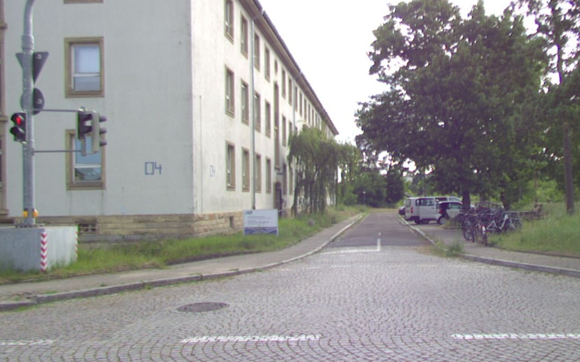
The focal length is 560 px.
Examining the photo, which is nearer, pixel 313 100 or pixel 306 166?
pixel 306 166

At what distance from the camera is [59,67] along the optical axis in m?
22.8

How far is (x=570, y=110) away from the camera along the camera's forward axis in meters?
11.8

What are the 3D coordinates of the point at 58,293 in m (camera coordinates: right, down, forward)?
(-4.07, 1.95, 10.50)

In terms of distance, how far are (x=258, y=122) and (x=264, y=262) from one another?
19.3 meters

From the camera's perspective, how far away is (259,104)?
33.6 meters

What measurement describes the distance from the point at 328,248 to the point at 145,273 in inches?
327

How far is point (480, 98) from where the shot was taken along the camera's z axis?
86.1ft

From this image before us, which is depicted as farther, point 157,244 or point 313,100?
point 313,100

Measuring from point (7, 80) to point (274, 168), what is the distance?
17825 mm

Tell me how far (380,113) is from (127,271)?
763 inches

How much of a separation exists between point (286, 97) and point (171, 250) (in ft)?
82.9

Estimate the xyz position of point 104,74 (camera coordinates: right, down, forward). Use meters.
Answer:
(-6.98, -3.93, 22.52)

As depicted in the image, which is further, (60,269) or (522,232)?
(522,232)

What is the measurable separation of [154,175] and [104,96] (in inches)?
137

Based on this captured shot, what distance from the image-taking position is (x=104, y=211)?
22.4 meters

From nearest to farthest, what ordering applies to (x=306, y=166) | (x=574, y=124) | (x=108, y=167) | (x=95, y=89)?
(x=574, y=124) < (x=108, y=167) < (x=95, y=89) < (x=306, y=166)

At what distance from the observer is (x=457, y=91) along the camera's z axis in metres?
28.7

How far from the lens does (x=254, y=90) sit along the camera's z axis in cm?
3238

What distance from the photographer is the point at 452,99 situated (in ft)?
93.8

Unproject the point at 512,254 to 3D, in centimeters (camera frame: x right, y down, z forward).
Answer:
(596, 190, 1438)

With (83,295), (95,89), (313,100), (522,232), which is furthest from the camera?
(313,100)

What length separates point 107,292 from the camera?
35.8 ft
